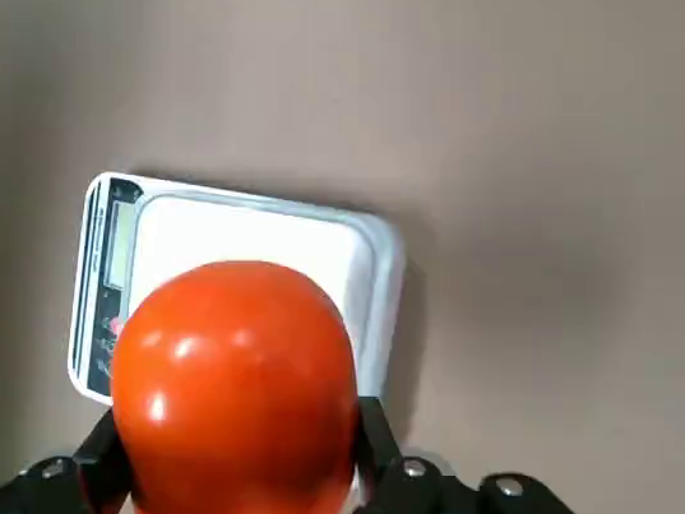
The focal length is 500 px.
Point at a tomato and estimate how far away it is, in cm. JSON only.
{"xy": [235, 407], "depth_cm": 11.5}
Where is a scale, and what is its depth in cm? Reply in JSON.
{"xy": [151, 230], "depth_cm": 27.7}
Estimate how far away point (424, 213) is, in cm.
25.1
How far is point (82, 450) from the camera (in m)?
0.112
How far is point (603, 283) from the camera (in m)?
0.221
